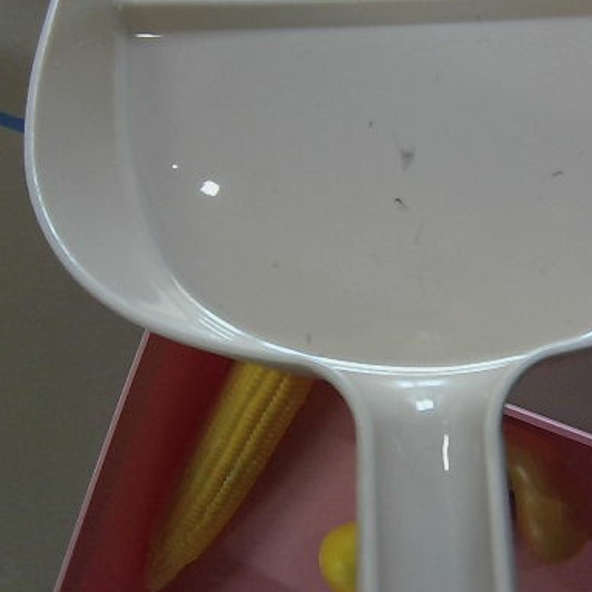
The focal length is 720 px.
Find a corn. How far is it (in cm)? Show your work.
Position in the image: (261, 400)
Endpoints: (189, 465), (245, 493)
Apparent span = √((245 − 189)² + (493 − 465)²) = 63 px
Actual span ≈ 3.9 cm
Distance from the camera = focal length × actual span ÷ apparent span = 720 × 3.9 ÷ 63 = 44.6 cm
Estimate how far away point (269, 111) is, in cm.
23.7
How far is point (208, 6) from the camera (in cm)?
24.4
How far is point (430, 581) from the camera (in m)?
0.126
